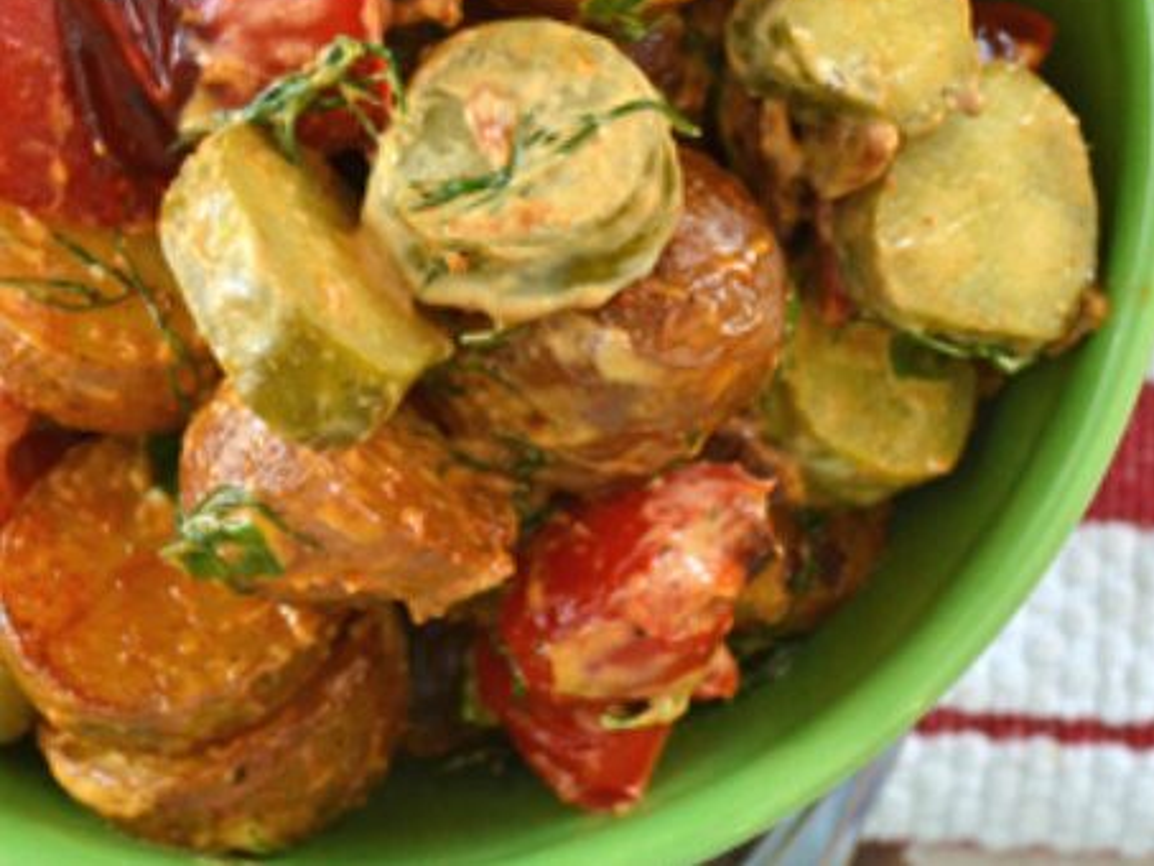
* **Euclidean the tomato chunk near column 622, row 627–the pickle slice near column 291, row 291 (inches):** 1.9
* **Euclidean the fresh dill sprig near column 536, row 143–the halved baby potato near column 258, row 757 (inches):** 2.6
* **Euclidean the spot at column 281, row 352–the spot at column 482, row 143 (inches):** 0.9
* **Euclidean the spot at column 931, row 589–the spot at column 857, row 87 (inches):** 2.0
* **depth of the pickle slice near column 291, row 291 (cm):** 28.0
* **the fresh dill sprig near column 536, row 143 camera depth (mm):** 286
